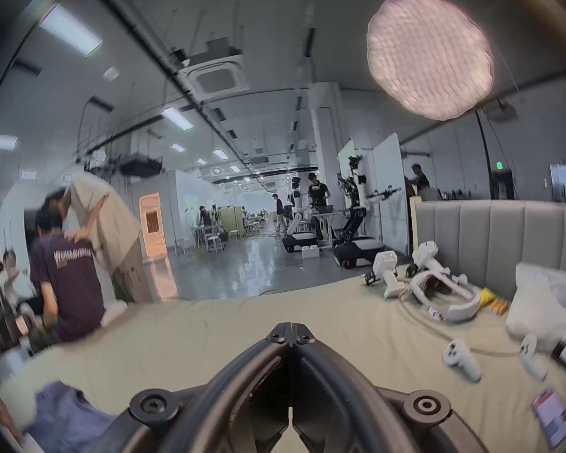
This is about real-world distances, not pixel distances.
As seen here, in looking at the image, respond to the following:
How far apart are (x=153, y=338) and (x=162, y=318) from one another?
0.175m

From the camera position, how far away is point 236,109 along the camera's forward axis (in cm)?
619.8

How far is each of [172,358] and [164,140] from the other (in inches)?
308.03

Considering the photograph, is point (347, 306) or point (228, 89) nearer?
point (347, 306)

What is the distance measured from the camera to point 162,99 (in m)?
3.830

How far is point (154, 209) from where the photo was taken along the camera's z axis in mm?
6560

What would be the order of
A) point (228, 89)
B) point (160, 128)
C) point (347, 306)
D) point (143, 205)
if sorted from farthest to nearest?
1. point (143, 205)
2. point (160, 128)
3. point (228, 89)
4. point (347, 306)

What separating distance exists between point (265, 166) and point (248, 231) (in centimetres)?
270.3

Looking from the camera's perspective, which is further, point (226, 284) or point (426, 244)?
point (226, 284)

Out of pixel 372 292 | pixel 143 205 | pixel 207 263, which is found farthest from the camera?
pixel 143 205

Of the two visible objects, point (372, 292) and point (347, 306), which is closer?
point (347, 306)

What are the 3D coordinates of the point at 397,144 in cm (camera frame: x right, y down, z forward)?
(151.5, -112.7, 222.6)

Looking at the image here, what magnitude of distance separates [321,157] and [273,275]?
4327mm

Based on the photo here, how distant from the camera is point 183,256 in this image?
17.985ft

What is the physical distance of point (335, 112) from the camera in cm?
561.6

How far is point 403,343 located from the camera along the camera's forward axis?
1.349 ft

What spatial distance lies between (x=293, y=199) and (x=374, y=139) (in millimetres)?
4622

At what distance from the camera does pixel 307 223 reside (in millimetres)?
4226

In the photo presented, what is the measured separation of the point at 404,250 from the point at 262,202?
18.408 feet

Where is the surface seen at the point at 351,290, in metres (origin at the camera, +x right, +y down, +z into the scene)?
(0.313, 0.292, 0.835)

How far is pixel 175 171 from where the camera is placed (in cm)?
633.7

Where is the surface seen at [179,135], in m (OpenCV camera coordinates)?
(-3.701, -3.285, 6.048)

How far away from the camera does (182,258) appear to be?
5.188 meters
